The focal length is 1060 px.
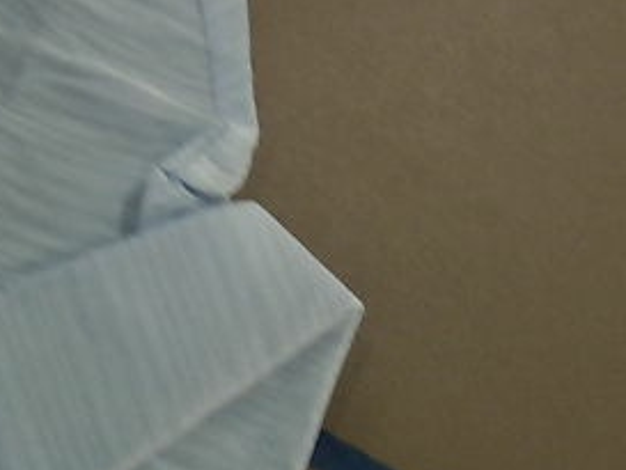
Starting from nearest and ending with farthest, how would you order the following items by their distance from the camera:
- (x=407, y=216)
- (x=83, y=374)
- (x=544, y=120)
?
(x=83, y=374) → (x=407, y=216) → (x=544, y=120)

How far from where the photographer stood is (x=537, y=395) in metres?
0.283

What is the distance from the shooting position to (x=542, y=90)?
306 mm

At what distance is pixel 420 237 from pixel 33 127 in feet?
0.338

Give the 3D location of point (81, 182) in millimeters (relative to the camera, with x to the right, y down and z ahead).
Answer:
(-55, -13, 251)

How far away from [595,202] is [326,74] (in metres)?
0.083

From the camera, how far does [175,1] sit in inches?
10.69

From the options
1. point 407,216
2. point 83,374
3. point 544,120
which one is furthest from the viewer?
point 544,120

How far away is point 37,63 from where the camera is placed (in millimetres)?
255

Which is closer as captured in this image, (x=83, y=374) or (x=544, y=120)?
(x=83, y=374)

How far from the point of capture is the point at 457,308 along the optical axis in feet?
0.921

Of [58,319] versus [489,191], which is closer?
[58,319]

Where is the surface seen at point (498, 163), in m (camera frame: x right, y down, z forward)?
(0.049, -0.019, 0.296)

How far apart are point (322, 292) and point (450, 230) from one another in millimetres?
46

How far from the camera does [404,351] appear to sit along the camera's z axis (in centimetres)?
27.2

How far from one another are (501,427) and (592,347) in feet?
0.117

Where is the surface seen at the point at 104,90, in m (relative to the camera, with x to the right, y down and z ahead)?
(-0.051, -0.035, 0.257)

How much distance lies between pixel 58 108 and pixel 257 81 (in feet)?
0.173

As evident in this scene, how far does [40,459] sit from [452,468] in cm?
10.4

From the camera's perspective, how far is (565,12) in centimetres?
31.5

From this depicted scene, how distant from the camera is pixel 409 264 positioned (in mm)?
279

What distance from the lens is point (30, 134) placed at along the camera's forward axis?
0.250m
